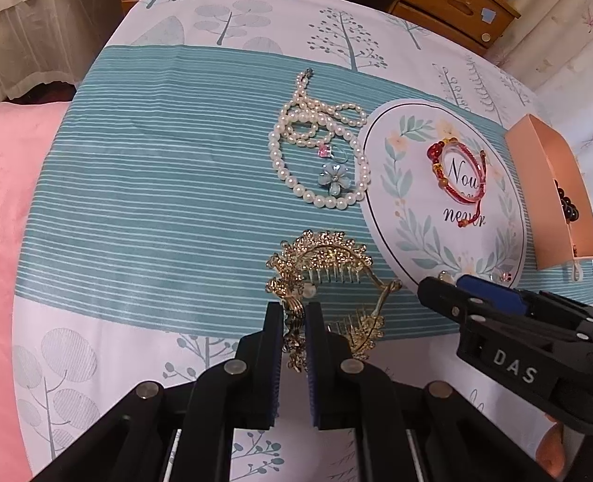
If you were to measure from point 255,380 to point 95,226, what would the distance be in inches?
5.68

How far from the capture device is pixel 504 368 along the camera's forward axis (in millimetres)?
78

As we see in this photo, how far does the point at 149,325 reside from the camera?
0.142 meters

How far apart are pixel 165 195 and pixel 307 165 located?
0.311ft

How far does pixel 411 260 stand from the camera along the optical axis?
0.619 ft

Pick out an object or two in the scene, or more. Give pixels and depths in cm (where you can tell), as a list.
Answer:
- pearl necklace (316, 148)
- gold comb headpiece (330, 275): 13.5 cm

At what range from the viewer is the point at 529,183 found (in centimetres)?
23.5

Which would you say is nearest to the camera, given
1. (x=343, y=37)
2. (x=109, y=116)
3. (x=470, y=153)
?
(x=109, y=116)

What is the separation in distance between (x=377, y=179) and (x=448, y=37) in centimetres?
81.2

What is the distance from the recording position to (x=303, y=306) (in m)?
0.124

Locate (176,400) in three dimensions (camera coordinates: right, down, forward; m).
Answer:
(-0.033, 0.045, 0.066)

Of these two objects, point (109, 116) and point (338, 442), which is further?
point (109, 116)

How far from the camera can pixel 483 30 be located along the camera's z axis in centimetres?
54.6

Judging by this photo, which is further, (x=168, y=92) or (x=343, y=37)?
(x=343, y=37)

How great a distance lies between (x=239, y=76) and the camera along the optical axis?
7.94 inches

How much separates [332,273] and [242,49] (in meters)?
0.211

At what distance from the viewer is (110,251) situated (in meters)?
0.148

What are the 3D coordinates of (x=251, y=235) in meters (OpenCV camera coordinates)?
(-0.027, -0.003, 0.170)
